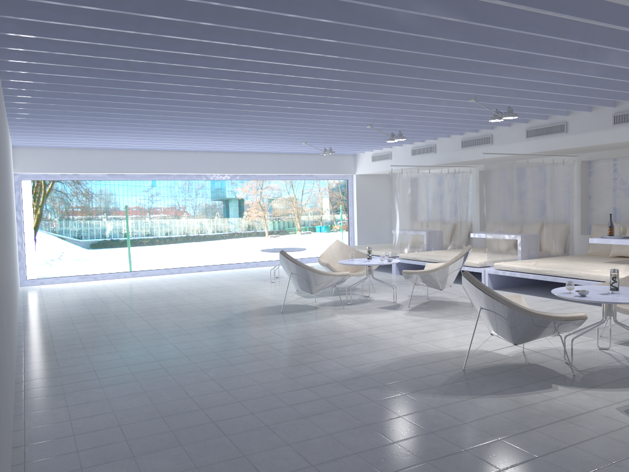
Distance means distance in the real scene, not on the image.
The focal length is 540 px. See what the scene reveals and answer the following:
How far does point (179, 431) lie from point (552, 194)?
7249 mm

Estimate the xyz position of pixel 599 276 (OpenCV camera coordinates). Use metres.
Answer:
(3.32, 0.47, 6.36)

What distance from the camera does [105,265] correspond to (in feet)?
38.9

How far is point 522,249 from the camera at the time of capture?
823 centimetres

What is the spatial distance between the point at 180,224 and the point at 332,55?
899 cm

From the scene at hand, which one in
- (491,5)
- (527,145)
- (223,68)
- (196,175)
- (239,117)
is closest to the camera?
(491,5)

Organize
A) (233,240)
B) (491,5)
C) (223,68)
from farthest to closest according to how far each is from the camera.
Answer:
1. (233,240)
2. (223,68)
3. (491,5)

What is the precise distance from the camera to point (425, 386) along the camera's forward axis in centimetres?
380

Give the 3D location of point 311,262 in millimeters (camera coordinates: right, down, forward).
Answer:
(-77, 594, 12392)

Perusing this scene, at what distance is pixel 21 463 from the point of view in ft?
9.14

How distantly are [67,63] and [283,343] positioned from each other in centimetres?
302

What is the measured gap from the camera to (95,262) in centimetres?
1176

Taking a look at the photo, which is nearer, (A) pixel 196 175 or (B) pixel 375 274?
(B) pixel 375 274

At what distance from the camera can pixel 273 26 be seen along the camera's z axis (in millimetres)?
3676

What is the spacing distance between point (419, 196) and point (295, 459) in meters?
7.84

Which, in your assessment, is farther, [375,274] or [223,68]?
[375,274]

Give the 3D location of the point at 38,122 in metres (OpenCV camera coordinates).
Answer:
(-3.58, -1.47, 7.07)

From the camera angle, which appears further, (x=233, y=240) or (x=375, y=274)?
(x=233, y=240)

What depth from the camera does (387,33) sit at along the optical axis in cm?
412

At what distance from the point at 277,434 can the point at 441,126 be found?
6457 mm

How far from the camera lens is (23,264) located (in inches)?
380

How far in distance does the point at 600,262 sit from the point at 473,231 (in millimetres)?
3494

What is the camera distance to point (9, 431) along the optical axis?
2.82 meters
